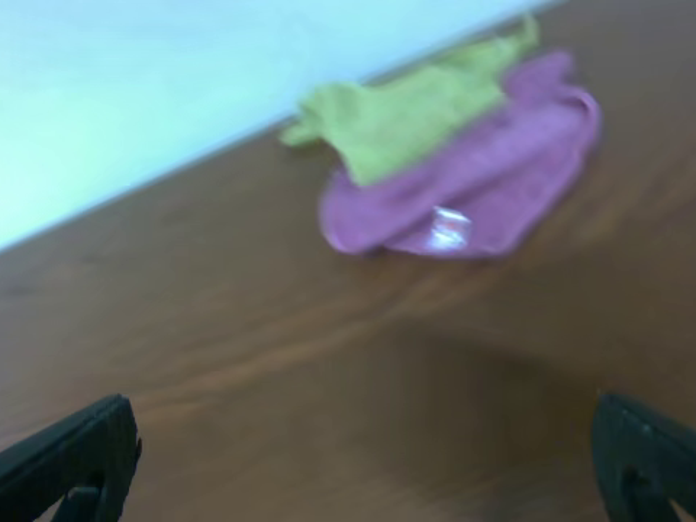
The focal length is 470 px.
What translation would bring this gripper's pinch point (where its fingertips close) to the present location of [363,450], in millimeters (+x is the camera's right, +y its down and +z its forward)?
(7, 70, 164)

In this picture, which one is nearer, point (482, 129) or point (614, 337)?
point (614, 337)

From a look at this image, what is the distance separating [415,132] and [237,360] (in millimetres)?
232

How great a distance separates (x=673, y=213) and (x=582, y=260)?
65mm

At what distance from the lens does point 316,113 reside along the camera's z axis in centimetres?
47.9

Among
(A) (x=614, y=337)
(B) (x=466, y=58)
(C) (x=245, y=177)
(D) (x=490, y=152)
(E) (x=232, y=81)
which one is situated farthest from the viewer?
(E) (x=232, y=81)

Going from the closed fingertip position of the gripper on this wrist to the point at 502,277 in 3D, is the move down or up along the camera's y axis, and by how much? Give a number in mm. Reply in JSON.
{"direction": "up", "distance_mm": 24}

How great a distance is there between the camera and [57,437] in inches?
2.95

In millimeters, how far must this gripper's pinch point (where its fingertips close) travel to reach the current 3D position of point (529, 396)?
182

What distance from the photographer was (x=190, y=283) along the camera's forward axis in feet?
1.353

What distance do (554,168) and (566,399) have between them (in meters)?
0.175

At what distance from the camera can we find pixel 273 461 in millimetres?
272

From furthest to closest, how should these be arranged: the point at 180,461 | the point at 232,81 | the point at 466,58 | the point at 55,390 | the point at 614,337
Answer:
the point at 232,81 > the point at 466,58 > the point at 55,390 > the point at 180,461 > the point at 614,337

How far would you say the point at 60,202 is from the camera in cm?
59.1

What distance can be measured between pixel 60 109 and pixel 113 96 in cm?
6.1

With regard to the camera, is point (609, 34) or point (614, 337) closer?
point (614, 337)

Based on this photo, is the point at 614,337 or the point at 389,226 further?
the point at 389,226

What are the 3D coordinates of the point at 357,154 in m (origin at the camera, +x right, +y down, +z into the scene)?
(0.008, -0.093, 0.408)

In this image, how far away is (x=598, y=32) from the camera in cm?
45.9

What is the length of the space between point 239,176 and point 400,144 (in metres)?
0.197

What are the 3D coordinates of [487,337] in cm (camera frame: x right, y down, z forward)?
(8.3, 4.5, 27.8)

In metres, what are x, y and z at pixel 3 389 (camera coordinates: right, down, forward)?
(-0.292, 0.109, 0.402)

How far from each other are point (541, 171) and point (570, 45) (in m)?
0.207

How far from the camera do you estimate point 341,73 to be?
0.559 m

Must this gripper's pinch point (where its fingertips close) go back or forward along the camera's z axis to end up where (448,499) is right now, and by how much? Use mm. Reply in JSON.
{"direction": "forward", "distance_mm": 132}

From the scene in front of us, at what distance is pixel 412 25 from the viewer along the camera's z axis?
54.2cm

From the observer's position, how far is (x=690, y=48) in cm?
39.4
